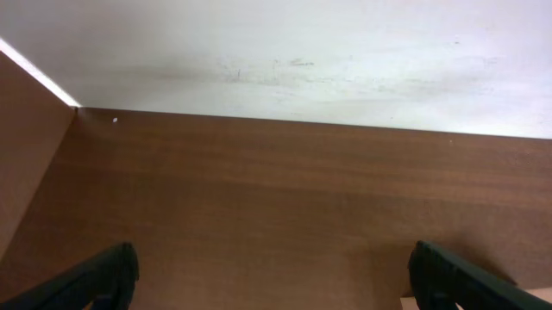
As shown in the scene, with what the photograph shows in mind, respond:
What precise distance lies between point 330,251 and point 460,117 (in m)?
0.36

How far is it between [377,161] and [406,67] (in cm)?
19.3

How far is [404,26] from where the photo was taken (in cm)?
37.0

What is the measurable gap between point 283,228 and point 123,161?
14.45 inches

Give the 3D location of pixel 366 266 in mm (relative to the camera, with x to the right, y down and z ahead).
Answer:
(154, 189, 475)

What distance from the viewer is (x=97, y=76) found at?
1.795 ft

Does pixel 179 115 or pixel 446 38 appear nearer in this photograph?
pixel 446 38

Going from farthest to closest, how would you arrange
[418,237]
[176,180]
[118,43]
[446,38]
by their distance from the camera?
[176,180] → [418,237] → [118,43] → [446,38]

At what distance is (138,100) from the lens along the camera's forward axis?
24.08 inches

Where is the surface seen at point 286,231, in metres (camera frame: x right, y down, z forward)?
(0.018, 0.137, 0.509)

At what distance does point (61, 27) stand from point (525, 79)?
2.398ft

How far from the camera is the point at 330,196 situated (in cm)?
53.2

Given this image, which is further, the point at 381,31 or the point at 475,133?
the point at 475,133

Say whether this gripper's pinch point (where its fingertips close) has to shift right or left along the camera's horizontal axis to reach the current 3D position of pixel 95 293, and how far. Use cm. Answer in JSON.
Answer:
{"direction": "left", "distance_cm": 4.8}

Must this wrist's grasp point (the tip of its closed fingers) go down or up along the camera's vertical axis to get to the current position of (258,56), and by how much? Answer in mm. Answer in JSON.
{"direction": "up", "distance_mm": 194}

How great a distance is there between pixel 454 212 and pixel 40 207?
2.631 ft

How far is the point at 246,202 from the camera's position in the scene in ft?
1.76

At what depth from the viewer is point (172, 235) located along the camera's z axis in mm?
517

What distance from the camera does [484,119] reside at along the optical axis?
1.741ft

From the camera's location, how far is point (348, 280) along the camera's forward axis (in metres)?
0.47

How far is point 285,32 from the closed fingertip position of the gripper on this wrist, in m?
0.37

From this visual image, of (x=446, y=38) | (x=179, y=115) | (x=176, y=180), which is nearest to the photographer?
(x=446, y=38)

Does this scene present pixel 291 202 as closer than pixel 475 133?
Yes

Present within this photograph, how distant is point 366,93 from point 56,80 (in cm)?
62.4

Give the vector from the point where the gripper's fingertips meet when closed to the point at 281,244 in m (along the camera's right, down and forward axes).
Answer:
(0.010, 0.125, 0.403)

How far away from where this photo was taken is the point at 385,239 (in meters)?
0.49

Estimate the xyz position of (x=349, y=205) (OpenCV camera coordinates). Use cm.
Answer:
(13.6, 9.3, 52.3)
